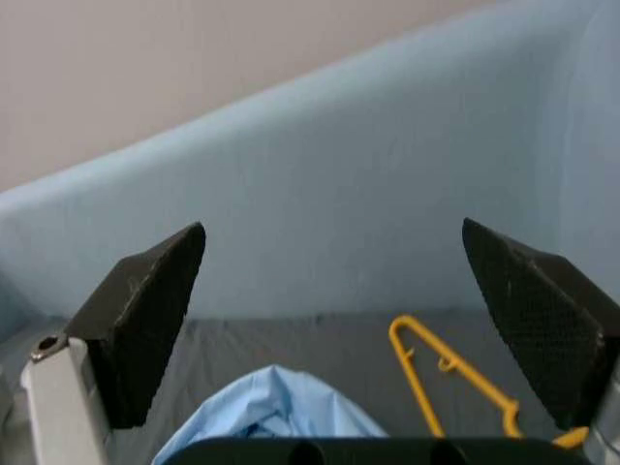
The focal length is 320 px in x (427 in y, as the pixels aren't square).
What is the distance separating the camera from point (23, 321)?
1143mm

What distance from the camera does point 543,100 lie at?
0.411 m

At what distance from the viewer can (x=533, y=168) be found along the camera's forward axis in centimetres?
44.9

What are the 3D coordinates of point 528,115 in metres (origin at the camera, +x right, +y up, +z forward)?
(0.304, 0.123, 0.428)

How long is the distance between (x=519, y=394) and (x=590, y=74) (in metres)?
0.308

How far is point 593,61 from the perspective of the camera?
14.23 inches

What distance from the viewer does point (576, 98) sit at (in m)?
0.383

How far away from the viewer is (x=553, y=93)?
40.2 cm

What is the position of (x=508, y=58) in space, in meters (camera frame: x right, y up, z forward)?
(0.267, 0.176, 0.414)

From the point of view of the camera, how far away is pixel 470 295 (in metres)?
0.575

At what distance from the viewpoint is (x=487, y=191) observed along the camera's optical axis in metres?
0.492

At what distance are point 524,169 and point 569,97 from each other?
0.087m

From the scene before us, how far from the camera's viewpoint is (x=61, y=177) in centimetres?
82.7

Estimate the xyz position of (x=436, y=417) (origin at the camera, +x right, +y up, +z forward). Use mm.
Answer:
(176, -187, 427)

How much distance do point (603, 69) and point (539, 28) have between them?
0.263 ft
